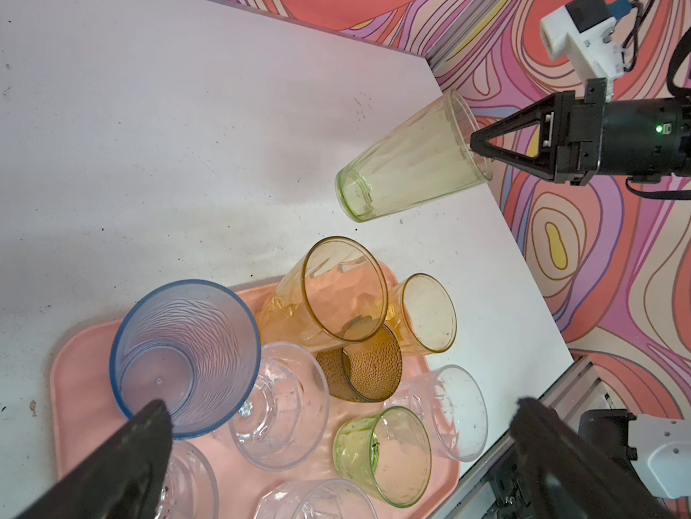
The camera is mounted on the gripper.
Determine the axial distance between the fingertips and the salmon-pink plastic tray seen at (88, 417). In mm, please.

124 mm

Sideways adjustment for the salmon-pink plastic tray seen at (88, 417) in mm?

left by 196 mm

